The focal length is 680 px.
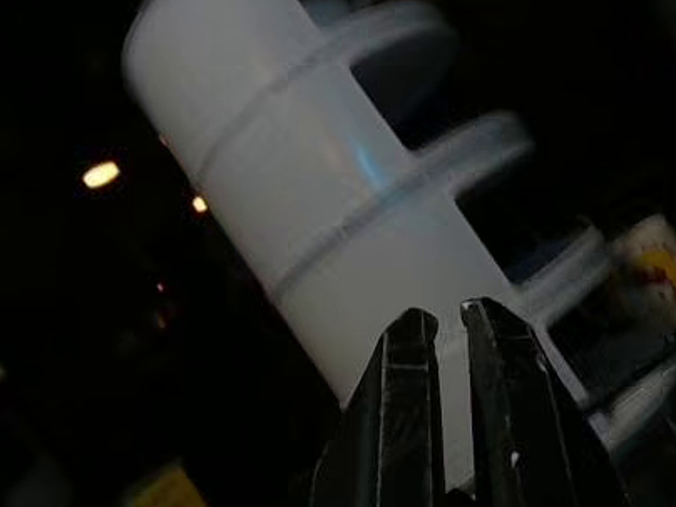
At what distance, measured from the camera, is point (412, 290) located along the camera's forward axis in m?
0.430

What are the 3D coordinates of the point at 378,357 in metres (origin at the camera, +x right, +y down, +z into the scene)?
(0.005, 0.013, 0.089)

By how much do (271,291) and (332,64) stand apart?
0.167 meters

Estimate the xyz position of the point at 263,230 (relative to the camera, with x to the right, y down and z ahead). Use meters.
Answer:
(-0.051, -0.017, 0.476)

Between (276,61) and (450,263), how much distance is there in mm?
176

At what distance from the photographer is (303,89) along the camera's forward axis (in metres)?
0.446

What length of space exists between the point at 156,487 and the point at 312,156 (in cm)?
32.3

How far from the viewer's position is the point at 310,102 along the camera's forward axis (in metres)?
0.445

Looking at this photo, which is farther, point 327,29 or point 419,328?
point 327,29

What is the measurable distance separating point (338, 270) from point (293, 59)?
141 millimetres

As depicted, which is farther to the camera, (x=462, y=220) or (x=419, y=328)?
(x=462, y=220)

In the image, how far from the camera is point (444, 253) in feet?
1.400

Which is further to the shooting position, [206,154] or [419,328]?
[206,154]

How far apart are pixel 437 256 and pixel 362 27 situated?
166 mm

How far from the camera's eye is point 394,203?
432mm

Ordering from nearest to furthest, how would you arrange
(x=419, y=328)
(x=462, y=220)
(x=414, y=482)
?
(x=414, y=482)
(x=419, y=328)
(x=462, y=220)

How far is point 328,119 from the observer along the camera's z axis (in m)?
0.442

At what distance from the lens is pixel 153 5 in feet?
1.690

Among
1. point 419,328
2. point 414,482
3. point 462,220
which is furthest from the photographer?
point 462,220

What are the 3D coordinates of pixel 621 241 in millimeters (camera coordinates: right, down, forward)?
(244, -11, 569)

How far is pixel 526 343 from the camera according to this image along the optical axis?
89 millimetres

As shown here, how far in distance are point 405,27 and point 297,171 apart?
0.131m

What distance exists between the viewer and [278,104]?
45.0 cm
